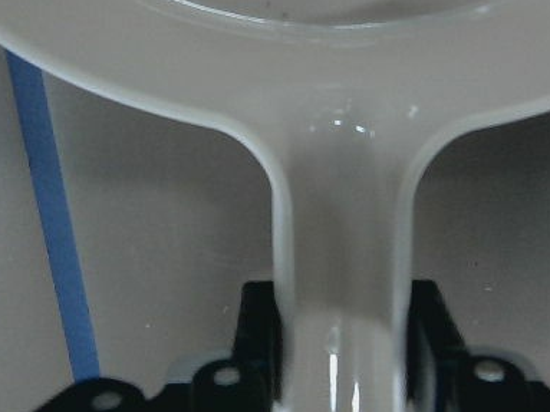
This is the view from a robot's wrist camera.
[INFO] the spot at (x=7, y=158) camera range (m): 0.21
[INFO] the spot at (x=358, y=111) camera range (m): 0.16
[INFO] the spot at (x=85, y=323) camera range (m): 0.23
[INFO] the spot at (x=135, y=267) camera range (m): 0.23
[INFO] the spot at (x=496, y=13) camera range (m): 0.18
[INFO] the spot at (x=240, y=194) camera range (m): 0.22
